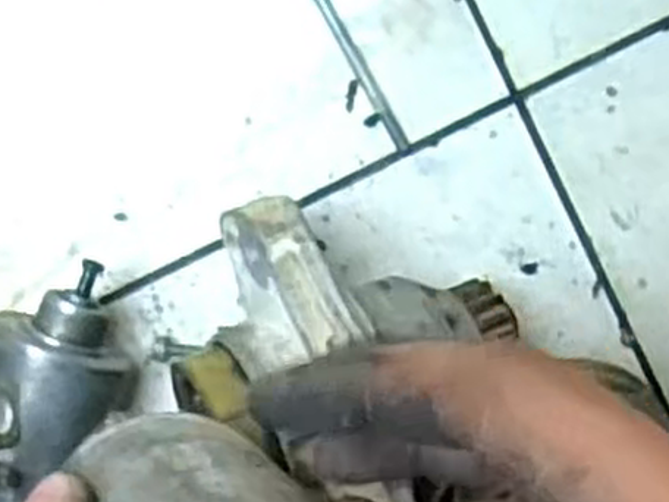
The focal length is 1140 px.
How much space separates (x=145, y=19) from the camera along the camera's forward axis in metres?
0.42

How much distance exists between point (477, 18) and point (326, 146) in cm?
6.9

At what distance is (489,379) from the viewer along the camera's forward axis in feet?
0.62

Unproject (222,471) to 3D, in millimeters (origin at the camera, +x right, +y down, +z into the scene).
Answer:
(-23, 46, 233)

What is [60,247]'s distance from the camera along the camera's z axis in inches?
16.58

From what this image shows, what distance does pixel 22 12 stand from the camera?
418mm

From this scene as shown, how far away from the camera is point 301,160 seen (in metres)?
0.41

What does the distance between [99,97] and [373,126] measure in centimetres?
10.1

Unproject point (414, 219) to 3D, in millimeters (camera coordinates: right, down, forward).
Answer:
(29, -11, 412)

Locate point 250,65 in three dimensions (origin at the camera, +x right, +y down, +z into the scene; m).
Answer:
(-0.031, -0.067, 0.413)

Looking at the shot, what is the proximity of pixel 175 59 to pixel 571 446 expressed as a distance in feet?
0.89

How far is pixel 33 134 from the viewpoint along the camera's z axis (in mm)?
420

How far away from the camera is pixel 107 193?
1.374 ft

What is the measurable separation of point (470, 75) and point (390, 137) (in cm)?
3.5

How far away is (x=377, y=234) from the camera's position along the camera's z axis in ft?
1.35

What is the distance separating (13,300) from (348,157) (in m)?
0.14

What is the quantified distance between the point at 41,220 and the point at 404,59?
14.6 cm

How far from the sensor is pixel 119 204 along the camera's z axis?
0.42 metres
